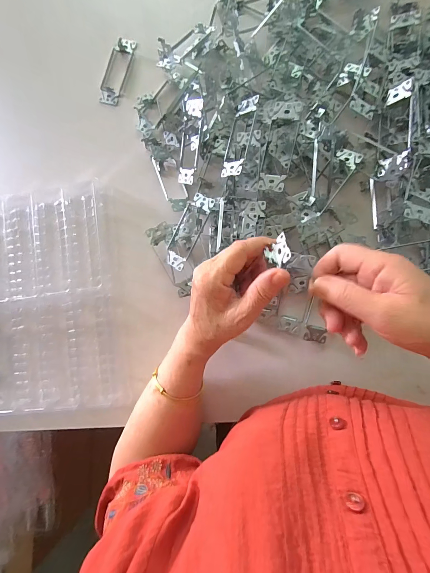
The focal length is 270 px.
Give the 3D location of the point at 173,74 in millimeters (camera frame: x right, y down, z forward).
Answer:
(-64, -327, 422)

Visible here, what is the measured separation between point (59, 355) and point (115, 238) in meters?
0.207

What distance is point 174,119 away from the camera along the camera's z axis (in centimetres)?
40.1

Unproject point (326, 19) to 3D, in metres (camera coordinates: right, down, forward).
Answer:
(0.154, -0.371, 0.381)

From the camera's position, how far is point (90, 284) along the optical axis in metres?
0.432

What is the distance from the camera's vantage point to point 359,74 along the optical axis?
0.345m

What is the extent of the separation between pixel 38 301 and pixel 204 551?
40.2 cm

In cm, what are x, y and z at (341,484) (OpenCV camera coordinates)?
(9.8, 15.4, 21.3)

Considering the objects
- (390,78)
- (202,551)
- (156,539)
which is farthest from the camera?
(390,78)

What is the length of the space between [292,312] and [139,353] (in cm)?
23.4

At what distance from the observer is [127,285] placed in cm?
42.5

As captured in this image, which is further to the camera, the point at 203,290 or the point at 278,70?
the point at 278,70

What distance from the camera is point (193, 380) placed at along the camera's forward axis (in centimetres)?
33.0

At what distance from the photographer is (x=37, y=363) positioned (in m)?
0.442

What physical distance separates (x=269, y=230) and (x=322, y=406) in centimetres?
21.8

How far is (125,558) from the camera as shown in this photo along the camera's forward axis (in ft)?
0.741

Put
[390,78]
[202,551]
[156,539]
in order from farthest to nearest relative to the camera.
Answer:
[390,78] > [156,539] > [202,551]

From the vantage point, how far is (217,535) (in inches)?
8.02

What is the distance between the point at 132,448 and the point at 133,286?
218mm

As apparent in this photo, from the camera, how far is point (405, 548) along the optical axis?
172 mm

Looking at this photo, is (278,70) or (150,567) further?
(278,70)

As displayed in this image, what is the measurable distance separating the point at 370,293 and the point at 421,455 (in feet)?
0.404

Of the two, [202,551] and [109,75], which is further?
[109,75]
